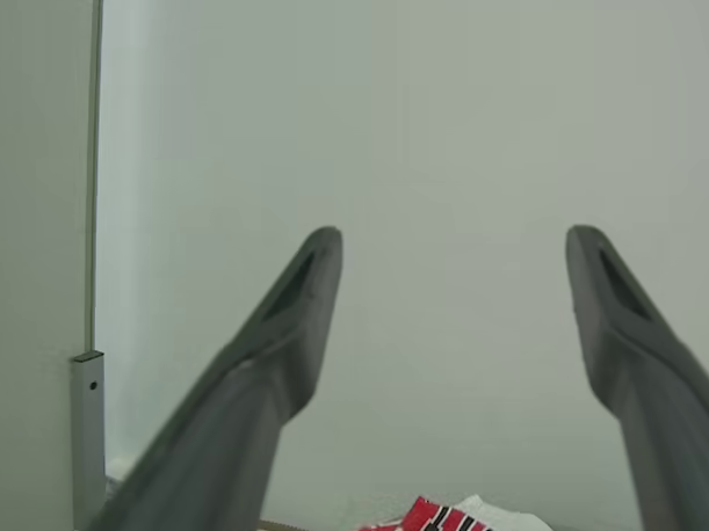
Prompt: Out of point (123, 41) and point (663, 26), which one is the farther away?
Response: Point (123, 41).

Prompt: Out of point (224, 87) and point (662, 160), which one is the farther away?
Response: Point (224, 87).

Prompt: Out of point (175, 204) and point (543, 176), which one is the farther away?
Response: Point (175, 204).

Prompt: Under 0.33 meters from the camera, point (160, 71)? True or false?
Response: False.

